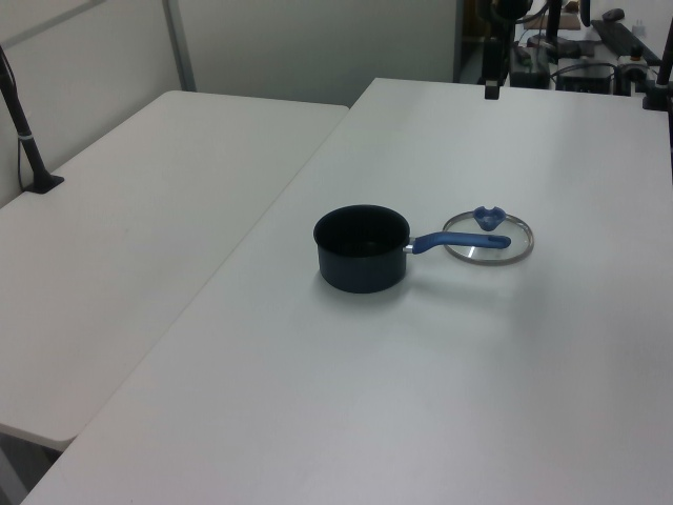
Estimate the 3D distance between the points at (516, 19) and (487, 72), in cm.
8.1
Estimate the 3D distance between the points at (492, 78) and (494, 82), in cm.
2.3
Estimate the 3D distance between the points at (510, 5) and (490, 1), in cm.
2.9
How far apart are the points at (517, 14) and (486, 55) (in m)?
0.071
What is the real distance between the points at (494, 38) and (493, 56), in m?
0.025
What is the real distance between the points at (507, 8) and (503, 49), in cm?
6.5
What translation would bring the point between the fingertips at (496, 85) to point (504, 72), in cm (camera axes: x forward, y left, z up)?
2.7, -1.9, 2.9
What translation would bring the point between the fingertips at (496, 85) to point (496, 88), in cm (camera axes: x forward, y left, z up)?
-4.9, 1.2, -1.7
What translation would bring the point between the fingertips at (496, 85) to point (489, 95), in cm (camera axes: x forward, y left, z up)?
-4.5, 2.2, -2.6
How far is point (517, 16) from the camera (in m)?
0.918
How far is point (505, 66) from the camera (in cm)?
104.5
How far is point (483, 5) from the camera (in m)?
0.921
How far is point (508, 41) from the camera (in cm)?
94.8
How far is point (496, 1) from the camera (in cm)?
90.4
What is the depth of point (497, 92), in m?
0.978
